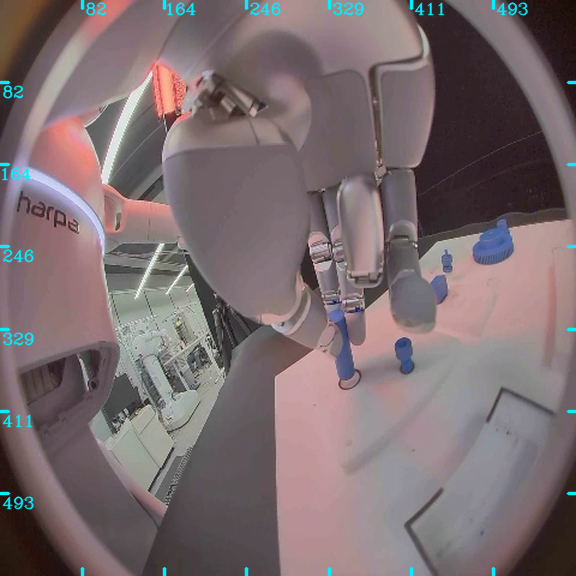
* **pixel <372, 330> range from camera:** 0.18 metres.
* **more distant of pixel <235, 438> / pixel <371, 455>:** Pixel <235, 438>.
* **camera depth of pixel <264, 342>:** 0.43 metres.
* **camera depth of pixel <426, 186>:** 0.57 metres.
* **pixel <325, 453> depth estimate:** 0.09 metres.
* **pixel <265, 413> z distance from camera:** 0.17 metres.
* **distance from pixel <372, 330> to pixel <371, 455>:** 0.12 metres.
